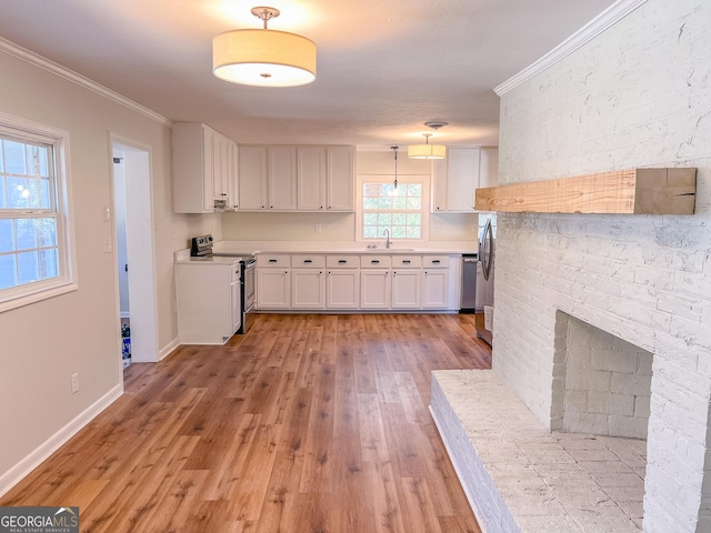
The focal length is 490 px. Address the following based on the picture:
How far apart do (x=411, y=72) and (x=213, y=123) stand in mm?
2753

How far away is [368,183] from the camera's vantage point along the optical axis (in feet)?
23.8

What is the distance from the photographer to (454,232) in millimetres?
7320

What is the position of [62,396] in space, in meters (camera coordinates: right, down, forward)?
(-1.86, 0.83, 3.10)

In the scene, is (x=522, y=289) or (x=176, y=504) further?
(x=522, y=289)

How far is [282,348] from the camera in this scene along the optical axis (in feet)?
17.1

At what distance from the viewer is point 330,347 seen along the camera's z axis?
17.3 feet

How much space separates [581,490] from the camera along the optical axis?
6.77 feet

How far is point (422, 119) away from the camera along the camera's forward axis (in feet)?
15.4

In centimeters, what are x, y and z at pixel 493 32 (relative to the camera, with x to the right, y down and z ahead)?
(67, -113, 236)

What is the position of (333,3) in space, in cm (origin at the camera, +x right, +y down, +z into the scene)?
(-9, -110, 203)

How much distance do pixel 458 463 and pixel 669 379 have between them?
1.40 m

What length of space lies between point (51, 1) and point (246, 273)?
3.89 metres

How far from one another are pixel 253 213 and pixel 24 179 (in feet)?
14.4

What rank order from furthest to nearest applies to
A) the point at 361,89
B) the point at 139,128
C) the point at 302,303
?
the point at 302,303 > the point at 139,128 > the point at 361,89

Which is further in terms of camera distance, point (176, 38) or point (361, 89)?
point (361, 89)

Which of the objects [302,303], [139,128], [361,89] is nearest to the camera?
[361,89]

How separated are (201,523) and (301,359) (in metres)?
2.56

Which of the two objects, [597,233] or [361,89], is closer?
[597,233]

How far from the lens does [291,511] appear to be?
241 centimetres

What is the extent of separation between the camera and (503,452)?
92.6 inches

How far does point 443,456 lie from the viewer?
2938mm

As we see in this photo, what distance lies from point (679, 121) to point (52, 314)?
333 cm
